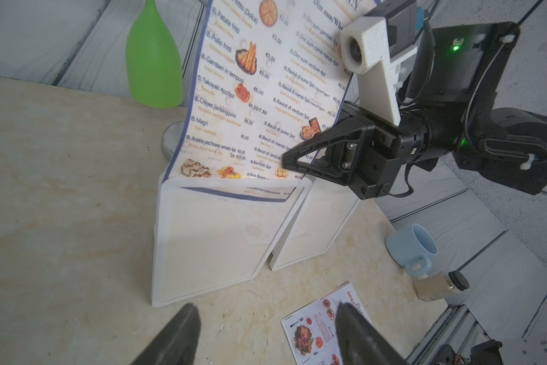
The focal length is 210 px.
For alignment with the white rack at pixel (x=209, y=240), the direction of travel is left.
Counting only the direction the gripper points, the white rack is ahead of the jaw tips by twelve centimetres.
